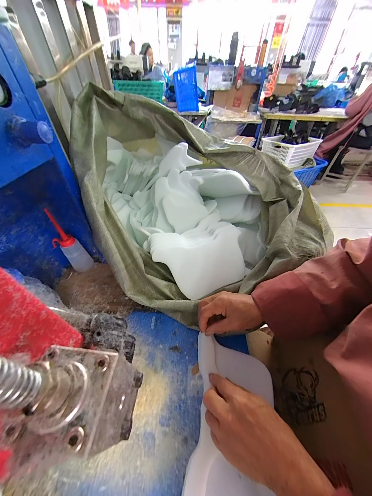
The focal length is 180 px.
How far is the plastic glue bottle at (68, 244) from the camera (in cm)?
45.7
